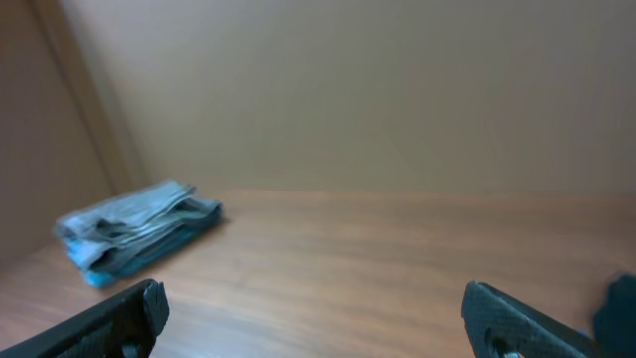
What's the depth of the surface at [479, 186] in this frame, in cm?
Its depth is about 57.9cm.
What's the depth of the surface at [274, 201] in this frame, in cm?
About 74.9cm from the camera.
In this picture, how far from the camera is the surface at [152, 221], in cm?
Depth: 61.3cm.
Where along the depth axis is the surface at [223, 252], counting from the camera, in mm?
Estimated at 585mm.
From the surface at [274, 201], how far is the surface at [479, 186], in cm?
About 42.7cm apart.
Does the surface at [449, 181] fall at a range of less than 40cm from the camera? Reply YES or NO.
NO.
